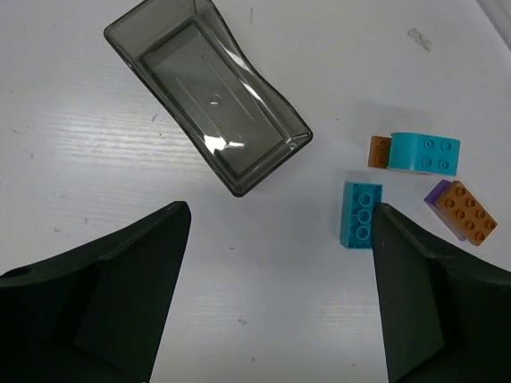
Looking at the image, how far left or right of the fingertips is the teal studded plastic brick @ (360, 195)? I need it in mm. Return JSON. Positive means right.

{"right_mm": 76}

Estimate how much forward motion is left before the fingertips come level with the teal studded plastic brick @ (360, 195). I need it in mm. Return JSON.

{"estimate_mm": 113}

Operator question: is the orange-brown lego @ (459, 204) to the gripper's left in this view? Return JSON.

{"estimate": false}

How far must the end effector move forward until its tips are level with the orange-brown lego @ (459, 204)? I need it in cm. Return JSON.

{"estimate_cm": 11.2}

